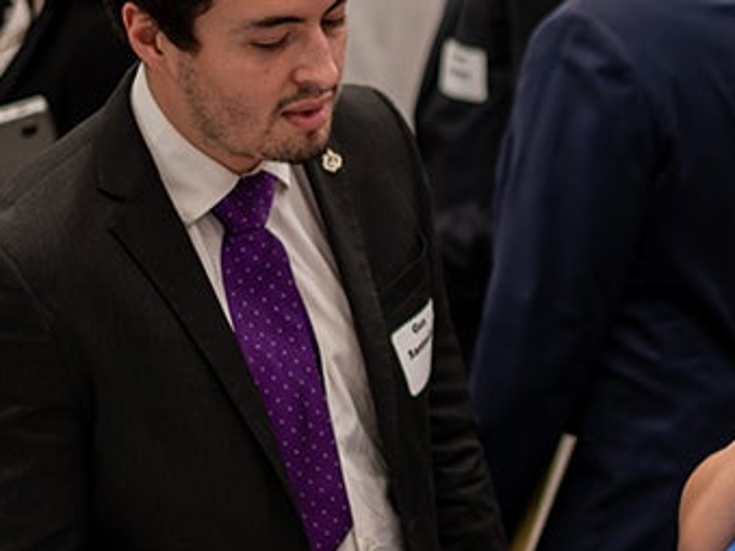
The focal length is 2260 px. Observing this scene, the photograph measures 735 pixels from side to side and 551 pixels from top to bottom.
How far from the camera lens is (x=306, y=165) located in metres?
2.42

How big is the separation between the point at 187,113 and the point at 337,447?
379mm

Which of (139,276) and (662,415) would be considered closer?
(139,276)

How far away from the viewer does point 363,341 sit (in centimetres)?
239

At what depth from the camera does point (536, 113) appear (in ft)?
9.93

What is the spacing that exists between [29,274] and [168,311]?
140 mm

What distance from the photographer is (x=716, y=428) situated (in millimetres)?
3085

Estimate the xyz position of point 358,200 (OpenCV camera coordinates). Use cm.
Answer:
(-1, -8, 246)

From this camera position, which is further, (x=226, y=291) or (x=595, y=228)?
(x=595, y=228)

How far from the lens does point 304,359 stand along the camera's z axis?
2.35 metres

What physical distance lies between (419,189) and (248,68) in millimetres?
393

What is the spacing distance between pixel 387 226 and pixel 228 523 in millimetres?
395

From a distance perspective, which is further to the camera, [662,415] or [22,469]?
[662,415]

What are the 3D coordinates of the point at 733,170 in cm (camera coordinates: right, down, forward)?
(50, -15, 308)

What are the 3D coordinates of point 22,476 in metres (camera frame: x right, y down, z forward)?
(-0.33, 0.19, 2.21)

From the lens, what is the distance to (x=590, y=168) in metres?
2.96

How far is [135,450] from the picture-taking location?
2238 mm

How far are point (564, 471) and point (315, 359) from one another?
0.80 m

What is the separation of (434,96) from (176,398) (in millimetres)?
1687

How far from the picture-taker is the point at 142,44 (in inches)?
89.5

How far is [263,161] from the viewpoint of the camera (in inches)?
90.7
